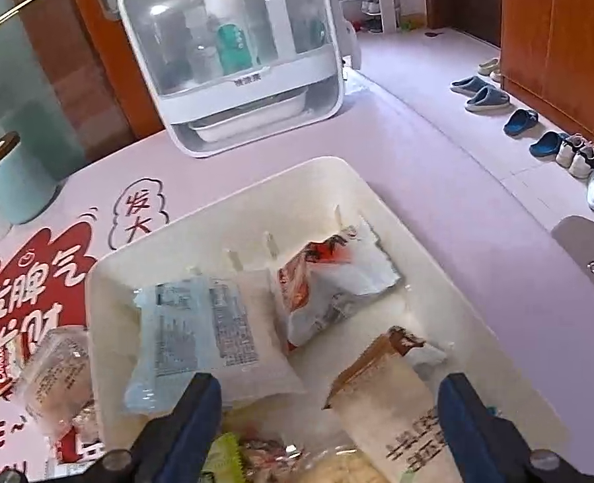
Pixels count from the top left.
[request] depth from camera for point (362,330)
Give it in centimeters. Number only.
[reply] 32.3
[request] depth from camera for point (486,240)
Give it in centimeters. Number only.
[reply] 35.8
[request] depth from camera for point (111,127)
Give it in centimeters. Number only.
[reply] 67.9
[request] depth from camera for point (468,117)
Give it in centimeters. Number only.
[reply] 180.3
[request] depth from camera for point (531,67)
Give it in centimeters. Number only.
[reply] 163.3
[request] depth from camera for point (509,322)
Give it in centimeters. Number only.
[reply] 29.5
